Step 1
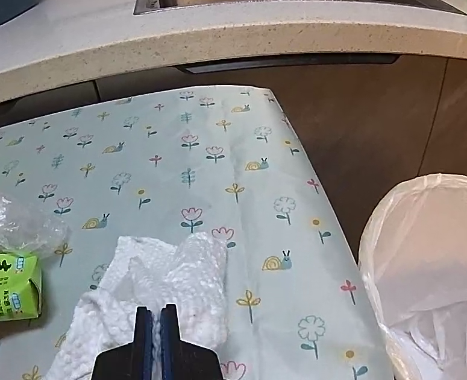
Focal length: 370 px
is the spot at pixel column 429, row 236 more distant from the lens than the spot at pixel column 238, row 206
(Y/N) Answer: Y
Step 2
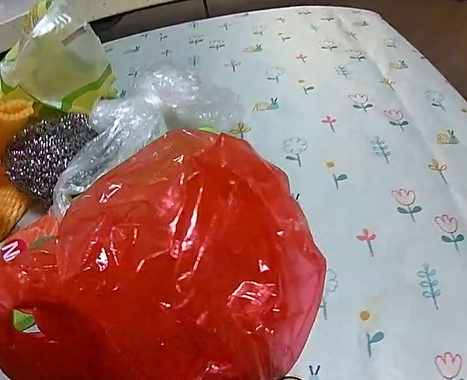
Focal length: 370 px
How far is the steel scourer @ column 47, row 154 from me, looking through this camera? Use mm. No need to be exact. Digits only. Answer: 211
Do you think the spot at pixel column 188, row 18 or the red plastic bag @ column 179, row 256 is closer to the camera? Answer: red plastic bag @ column 179, row 256
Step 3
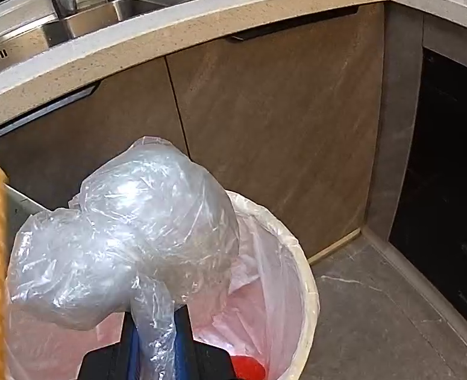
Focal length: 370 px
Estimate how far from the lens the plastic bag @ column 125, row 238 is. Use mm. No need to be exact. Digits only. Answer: 105
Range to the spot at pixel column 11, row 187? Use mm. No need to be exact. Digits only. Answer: 478
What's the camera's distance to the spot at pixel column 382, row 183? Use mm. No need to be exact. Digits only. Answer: 977
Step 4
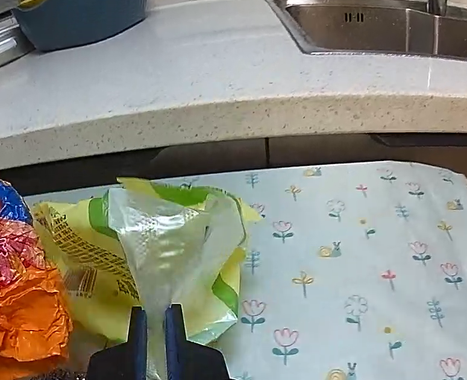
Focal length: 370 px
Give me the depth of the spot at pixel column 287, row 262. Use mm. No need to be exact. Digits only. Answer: 262
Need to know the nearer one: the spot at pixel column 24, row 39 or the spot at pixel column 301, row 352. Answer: spot at pixel column 301, row 352
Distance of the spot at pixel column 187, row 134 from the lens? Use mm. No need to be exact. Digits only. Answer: 345
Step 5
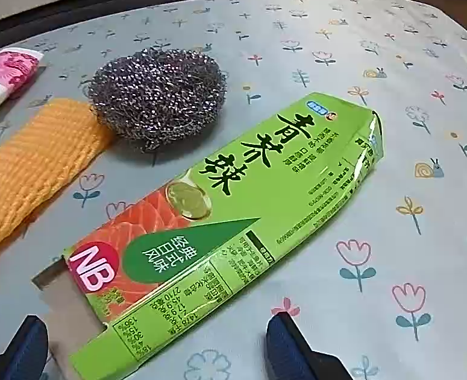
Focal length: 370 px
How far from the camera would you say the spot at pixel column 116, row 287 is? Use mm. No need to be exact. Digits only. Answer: 123
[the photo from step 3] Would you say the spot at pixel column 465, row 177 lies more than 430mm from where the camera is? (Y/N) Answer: Y
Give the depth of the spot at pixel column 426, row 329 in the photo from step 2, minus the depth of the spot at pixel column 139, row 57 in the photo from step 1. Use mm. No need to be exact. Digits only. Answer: -254
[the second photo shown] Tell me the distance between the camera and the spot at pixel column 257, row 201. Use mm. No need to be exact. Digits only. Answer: 92
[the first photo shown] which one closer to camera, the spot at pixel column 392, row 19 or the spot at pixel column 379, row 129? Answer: spot at pixel column 392, row 19
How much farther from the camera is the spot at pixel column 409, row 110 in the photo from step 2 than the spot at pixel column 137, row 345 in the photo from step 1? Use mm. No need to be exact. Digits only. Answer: 163
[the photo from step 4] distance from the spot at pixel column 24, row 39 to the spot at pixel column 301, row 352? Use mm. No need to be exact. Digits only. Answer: 741
